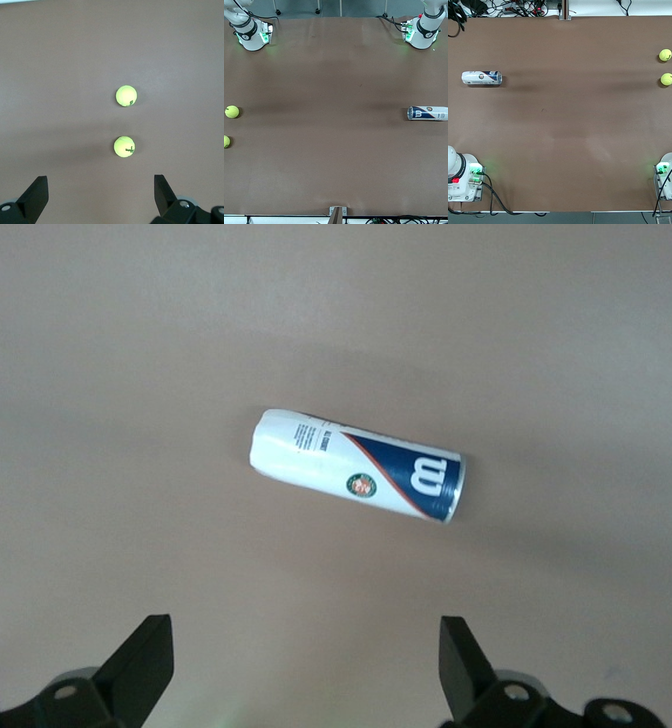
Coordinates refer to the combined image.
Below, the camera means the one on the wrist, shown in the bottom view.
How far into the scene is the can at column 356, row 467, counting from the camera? Approx. 44.3 cm
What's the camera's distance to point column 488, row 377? Approx. 47.5 cm
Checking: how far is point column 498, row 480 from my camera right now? Approx. 50.2 cm
